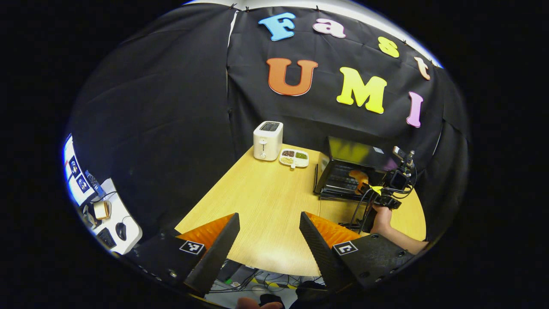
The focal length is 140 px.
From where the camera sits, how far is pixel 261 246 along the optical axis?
30.7 cm

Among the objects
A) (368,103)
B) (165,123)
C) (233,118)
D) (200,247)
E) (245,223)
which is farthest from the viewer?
(233,118)

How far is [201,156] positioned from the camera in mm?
795

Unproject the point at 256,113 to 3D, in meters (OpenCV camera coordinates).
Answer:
(-0.114, -0.328, 0.838)

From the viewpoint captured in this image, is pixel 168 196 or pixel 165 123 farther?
pixel 168 196

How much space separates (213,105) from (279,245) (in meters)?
0.839

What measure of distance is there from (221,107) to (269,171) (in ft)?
1.803

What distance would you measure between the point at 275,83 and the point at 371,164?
716 millimetres

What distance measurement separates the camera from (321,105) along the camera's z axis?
73.2 cm

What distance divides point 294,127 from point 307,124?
8.8cm

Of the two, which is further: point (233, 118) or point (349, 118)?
point (233, 118)

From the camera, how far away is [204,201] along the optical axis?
41.7 centimetres

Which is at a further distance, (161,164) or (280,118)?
(280,118)

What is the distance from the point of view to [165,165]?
592 mm

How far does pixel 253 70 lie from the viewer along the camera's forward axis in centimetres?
67.0

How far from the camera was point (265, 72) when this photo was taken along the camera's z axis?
0.684 metres

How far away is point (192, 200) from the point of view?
2.761 ft

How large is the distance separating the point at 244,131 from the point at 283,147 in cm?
32.6

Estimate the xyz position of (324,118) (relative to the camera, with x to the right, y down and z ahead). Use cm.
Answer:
(30.9, -27.8, 76.6)

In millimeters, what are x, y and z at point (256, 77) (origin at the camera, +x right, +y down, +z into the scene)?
(-106, -568, 698)

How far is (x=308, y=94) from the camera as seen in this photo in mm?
720

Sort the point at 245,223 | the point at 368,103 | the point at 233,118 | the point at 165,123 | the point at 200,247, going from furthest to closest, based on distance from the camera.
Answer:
the point at 233,118 → the point at 368,103 → the point at 165,123 → the point at 245,223 → the point at 200,247

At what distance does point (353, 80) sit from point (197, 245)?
96.2 cm
